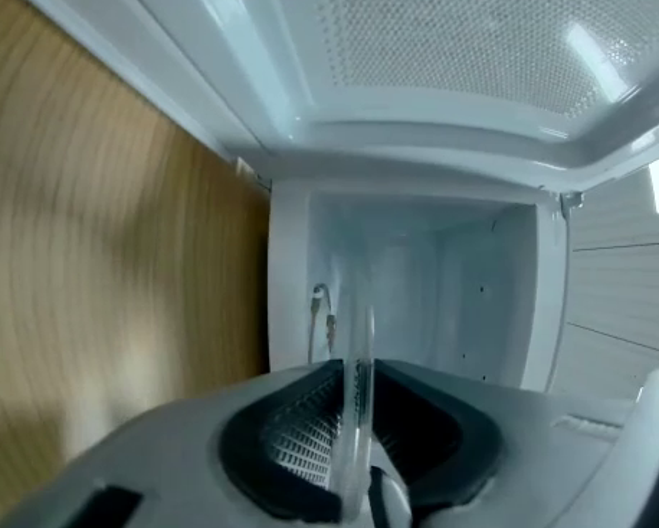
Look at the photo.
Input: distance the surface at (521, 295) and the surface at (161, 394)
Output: Roughly 24.9 centimetres.
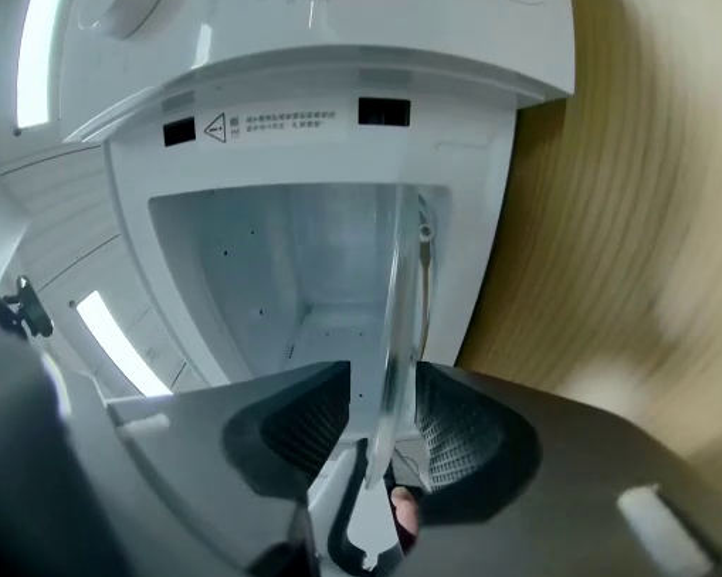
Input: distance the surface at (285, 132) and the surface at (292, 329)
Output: Roughly 31.9 centimetres.
